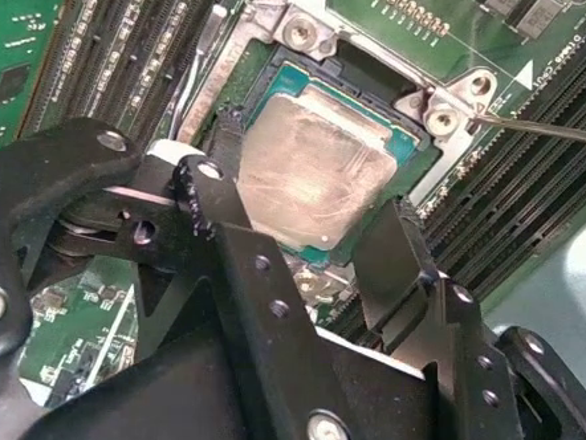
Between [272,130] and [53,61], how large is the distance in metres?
0.061

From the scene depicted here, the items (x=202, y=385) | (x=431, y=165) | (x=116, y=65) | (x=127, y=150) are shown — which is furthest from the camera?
(x=431, y=165)

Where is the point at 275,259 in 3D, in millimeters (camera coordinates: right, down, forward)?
(-3, 7, 89)

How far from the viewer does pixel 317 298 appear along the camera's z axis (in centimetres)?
18.5

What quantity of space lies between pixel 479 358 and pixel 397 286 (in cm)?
3.4

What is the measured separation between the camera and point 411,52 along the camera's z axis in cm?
14.0

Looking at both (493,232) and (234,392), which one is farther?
(493,232)

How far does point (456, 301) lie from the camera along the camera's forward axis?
11.5cm

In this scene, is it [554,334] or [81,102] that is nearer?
[81,102]

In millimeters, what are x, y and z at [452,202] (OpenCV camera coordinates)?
(50, -6, 167)

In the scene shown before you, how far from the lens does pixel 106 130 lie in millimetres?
103

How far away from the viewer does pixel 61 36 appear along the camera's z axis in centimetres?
13.3

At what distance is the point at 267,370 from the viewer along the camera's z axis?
67mm

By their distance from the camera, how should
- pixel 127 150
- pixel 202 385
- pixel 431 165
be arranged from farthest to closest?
pixel 431 165, pixel 127 150, pixel 202 385

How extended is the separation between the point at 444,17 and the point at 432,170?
0.044m

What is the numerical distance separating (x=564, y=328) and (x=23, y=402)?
0.519 ft

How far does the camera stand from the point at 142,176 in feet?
0.346

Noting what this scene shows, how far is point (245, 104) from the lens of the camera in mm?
144

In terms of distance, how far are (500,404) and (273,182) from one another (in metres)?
0.085

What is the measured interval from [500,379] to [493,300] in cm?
10.5

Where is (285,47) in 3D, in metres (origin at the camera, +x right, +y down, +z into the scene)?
(-0.002, -0.045, 0.136)

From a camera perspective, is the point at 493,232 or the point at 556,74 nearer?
the point at 556,74

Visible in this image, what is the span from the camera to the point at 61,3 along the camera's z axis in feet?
0.412
